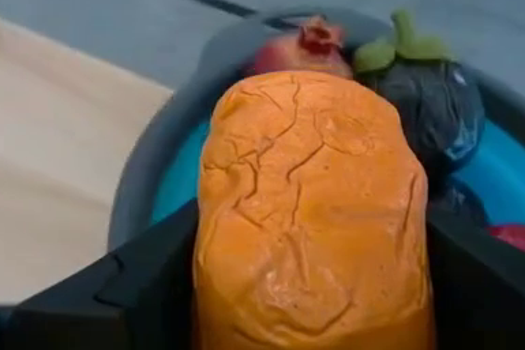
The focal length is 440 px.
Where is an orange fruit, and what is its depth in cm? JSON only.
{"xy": [306, 292], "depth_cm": 7.1}
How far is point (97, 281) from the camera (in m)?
0.065
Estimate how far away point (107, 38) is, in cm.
164.3
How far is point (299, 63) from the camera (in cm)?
17.9
